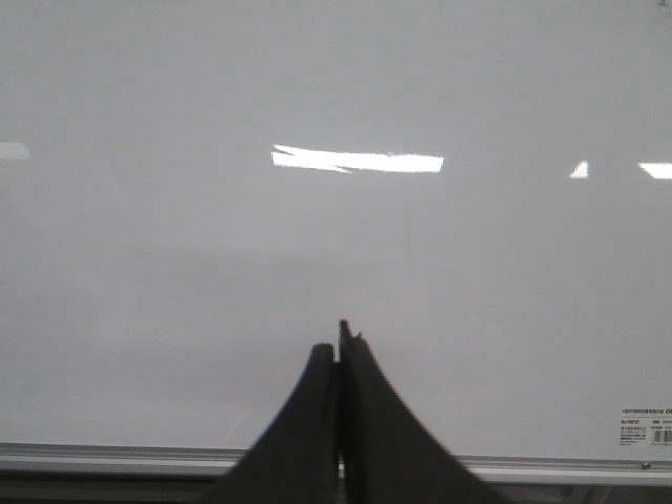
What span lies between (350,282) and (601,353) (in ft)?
0.592

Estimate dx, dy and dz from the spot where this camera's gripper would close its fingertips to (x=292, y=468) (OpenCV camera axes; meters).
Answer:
(-0.008, -0.002, -0.048)

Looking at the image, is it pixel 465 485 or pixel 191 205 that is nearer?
pixel 465 485

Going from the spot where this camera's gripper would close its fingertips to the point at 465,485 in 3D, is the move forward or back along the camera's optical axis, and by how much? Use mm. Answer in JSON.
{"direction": "back", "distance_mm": 54}

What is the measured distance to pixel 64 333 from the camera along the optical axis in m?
0.341

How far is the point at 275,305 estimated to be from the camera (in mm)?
343

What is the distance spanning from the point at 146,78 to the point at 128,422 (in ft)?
0.747

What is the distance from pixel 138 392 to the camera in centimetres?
34.6

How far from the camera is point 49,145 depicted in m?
0.335

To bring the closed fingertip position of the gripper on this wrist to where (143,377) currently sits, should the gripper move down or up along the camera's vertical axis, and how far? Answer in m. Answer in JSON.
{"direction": "down", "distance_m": 0.059}

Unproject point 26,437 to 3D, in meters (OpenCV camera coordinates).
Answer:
(-0.203, 0.131, 0.347)

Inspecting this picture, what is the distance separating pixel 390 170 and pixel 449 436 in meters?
0.188

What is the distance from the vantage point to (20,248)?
0.337 m

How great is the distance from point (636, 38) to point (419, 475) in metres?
0.383

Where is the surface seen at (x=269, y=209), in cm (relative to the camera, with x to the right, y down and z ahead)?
(-4.2, -2.0, 34.2)

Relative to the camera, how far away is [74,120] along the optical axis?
33.6 cm

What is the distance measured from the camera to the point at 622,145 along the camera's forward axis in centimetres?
35.2

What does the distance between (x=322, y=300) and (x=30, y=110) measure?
0.224m

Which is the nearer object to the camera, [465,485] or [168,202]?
[465,485]

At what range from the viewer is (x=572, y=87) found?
349mm

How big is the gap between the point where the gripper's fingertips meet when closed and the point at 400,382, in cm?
25.1

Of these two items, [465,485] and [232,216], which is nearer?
[465,485]

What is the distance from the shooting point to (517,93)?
0.347m

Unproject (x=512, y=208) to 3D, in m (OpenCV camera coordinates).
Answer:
(0.121, -0.021, 0.348)

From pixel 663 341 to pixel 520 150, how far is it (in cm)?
16.7
